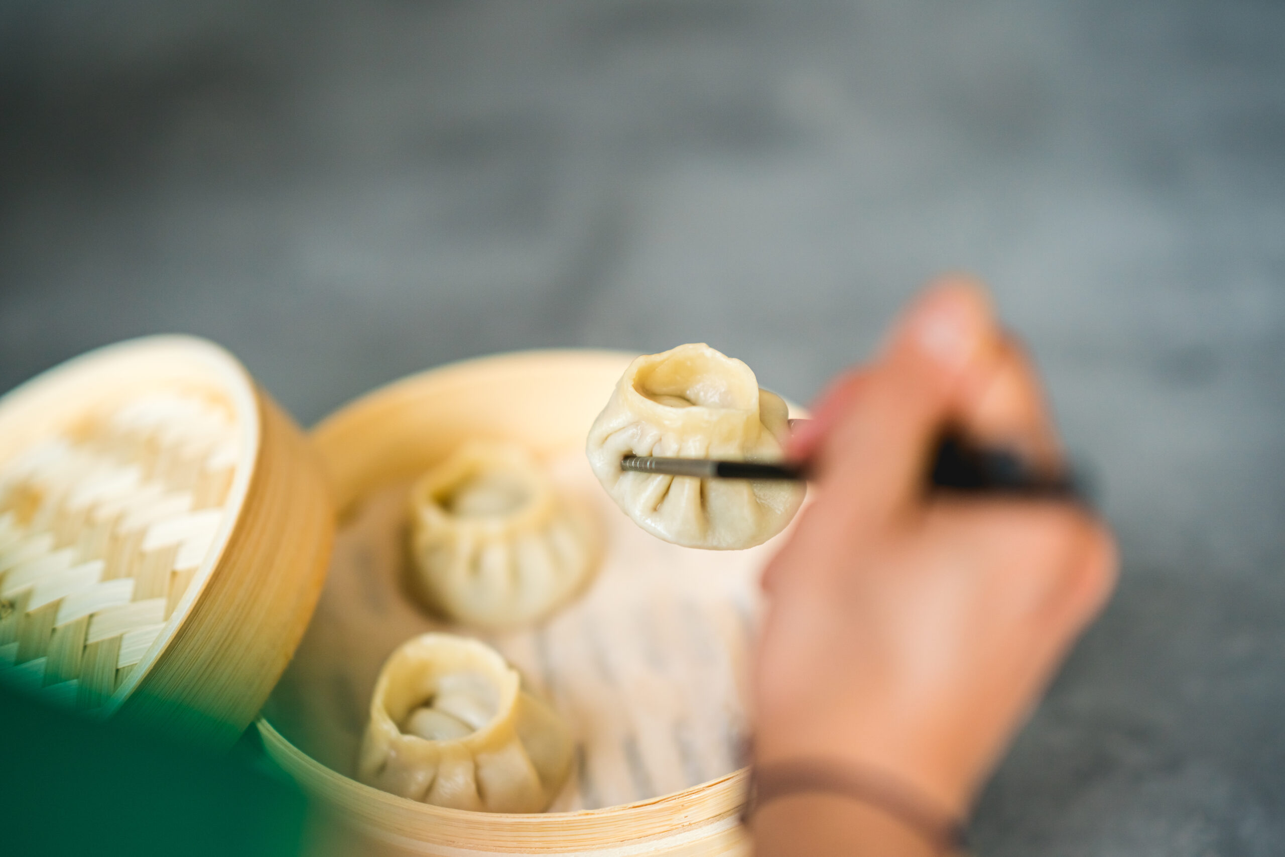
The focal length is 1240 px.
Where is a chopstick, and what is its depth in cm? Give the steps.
Position in the image: (941, 474)
Opposite edges: (621, 463), (1083, 482)
Span in pixels = √((1083 − 621)² + (482 − 463)²) = 462 px
Actual span ≈ 12.1 cm
Distance from the camera = focal length × actual span ÷ span in pixels = 1240 × 12.1 ÷ 462 = 32.5 cm
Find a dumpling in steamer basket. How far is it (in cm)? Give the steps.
Position in the image: (694, 430)
Opposite edges: (630, 365), (766, 540)
Span in pixels = √((766 − 630)² + (540 − 365)²) = 222 px
Actual span ≈ 6.7 cm
Distance from the camera = focal length × actual span ÷ span in pixels = 1240 × 6.7 ÷ 222 = 37.4 cm
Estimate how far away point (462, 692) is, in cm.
44.8
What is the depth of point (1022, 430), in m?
0.335
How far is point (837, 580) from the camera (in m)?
0.312
